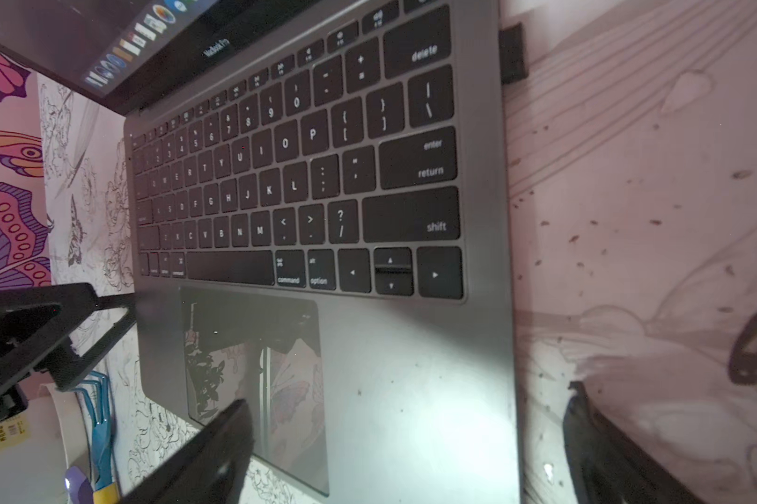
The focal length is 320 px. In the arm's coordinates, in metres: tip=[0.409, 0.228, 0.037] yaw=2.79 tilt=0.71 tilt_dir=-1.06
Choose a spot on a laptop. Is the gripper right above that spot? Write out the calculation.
Laptop: pixel (403, 377)
Going straight down, the gripper lands at: (441, 389)
Offset right in the image ≈ -0.016 m
Offset up in the image ≈ 0.000 m
Image right, in the arm's axes = (cos(yaw), sin(yaw)) = (cos(2.79), sin(2.79)) = (-0.939, 0.344)
Image up, in the arm's axes = (-sin(yaw), cos(yaw)) = (-0.344, -0.939)
Move = offset right × image right + offset up × image up = -0.016 × (-0.939, 0.344) + 0.000 × (-0.344, -0.939) = (0.015, -0.006) m
Goal = tip + move = (0.409, 0.228) + (0.015, -0.006) = (0.424, 0.222) m
Distance to move = √(0.015² + (-0.006)²) = 0.016 m
Lined up (within 0.02 m)? 0.016 < 0.02, so yes
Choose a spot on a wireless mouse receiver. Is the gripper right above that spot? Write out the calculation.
Wireless mouse receiver: pixel (511, 54)
Going straight down, the gripper lands at: (441, 389)
Offset right in the image ≈ 0.023 m
Offset up in the image ≈ 0.104 m
Image right, in the arm's axes = (cos(yaw), sin(yaw)) = (cos(2.79), sin(2.79)) = (-0.939, 0.344)
Image up, in the arm's axes = (-sin(yaw), cos(yaw)) = (-0.344, -0.939)
Move = offset right × image right + offset up × image up = 0.023 × (-0.939, 0.344) + 0.104 × (-0.344, -0.939) = (-0.057, -0.090) m
Goal = tip + move = (0.409, 0.228) + (-0.057, -0.090) = (0.352, 0.138) m
Distance to move = √((-0.057)² + (-0.090)²) = 0.107 m
Lined up (within 0.02 m)? 0.107 ≥ 0.02, so no
